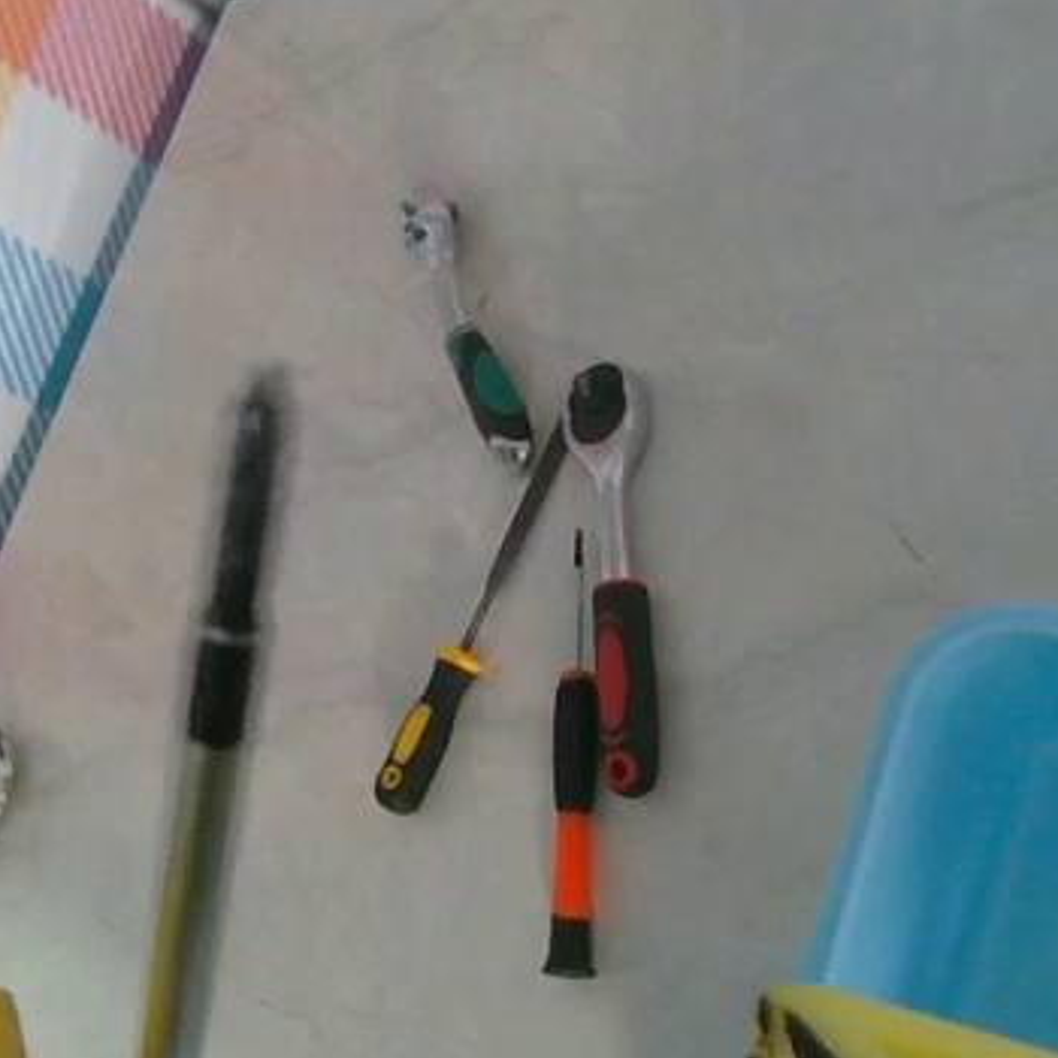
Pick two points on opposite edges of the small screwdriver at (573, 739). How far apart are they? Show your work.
Physical span ~ 14.7 cm
Edges: (568, 977), (579, 530)
Span in pixels = sqrt((579 - 568)**2 + (977 - 530)**2) = 447 px
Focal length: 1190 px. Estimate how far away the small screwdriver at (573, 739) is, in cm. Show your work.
Distance = focal length * physical span / span in pixels = 1190 * 14.7 / 447 = 39.1 cm
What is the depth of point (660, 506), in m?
0.388
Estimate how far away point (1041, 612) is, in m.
0.232
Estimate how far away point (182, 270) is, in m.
0.653
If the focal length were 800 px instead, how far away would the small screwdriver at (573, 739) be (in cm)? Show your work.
Distance = focal length * physical span / span in pixels = 800 * 14.7 / 447 = 26.3 cm
